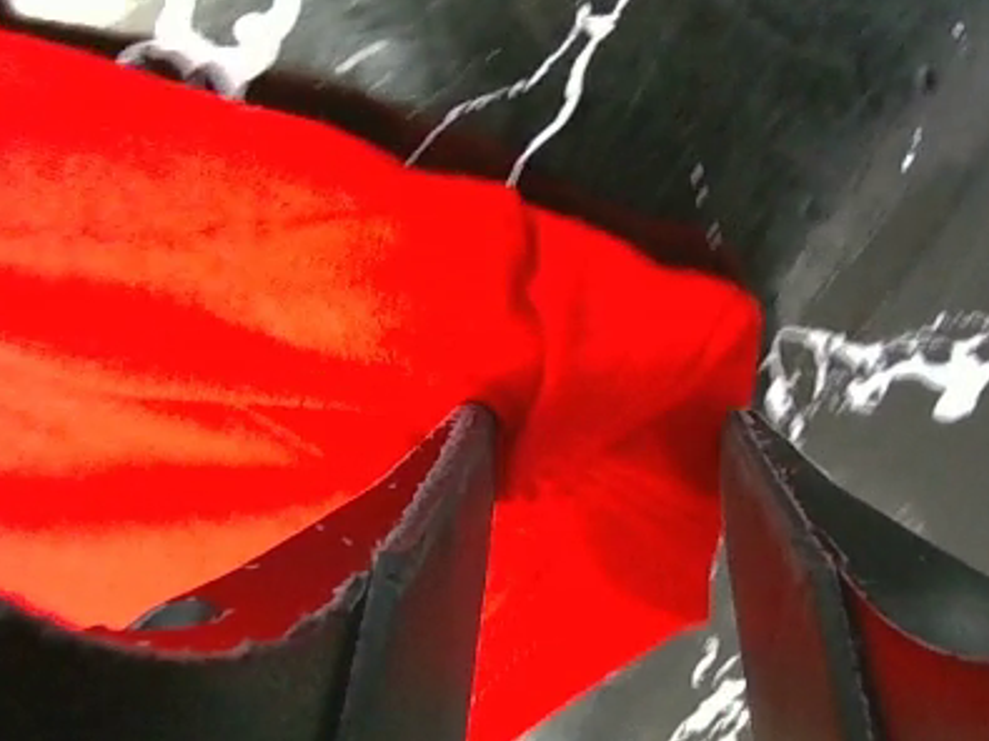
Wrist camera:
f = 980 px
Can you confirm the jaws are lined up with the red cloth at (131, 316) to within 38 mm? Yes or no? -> No.
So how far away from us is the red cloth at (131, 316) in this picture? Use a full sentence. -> The camera is separated from the red cloth at (131, 316) by 135 mm.
